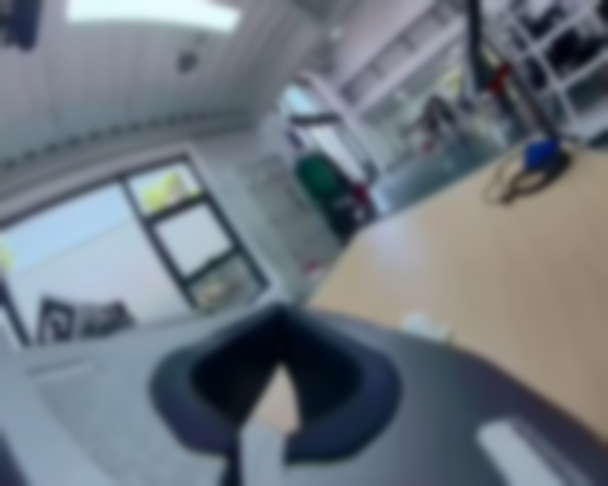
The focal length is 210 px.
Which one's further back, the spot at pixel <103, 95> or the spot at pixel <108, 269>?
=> the spot at pixel <108, 269>
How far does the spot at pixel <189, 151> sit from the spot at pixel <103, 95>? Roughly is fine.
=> around 1.3 metres
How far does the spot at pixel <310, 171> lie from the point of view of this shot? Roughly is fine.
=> around 3.1 metres
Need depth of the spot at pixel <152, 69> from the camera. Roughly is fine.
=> around 1.1 metres
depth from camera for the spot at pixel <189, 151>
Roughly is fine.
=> around 2.2 metres
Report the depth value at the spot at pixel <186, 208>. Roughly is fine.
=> around 2.2 metres
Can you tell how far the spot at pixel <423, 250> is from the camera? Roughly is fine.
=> around 0.6 metres
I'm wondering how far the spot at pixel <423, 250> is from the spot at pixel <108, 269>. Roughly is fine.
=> around 2.4 metres
